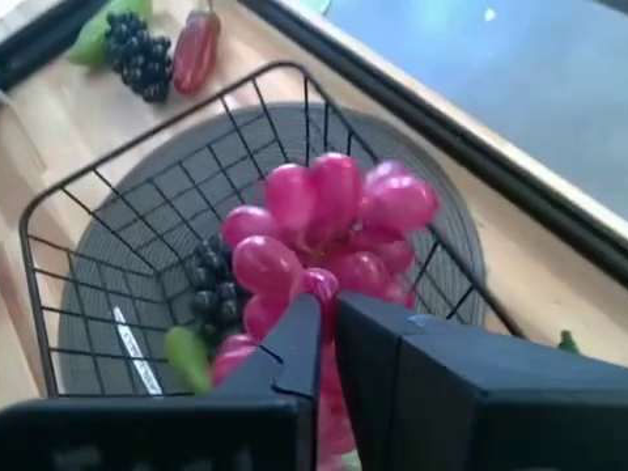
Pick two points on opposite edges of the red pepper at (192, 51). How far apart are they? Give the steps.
True size ≈ 4.5 cm
Edge pixels: (176, 49), (216, 56)
Apparent size = √((216 − 176)² + (56 − 49)²) = 41 px
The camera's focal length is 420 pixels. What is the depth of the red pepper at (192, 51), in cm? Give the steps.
Depth = focal length × true size / apparent size = 420 × 4.5 / 41 = 46.1 cm
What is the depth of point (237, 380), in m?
0.061
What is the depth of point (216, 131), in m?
0.446
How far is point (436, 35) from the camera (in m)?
1.530
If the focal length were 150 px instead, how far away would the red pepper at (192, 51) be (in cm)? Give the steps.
Depth = focal length × true size / apparent size = 150 × 4.5 / 41 = 16.5 cm
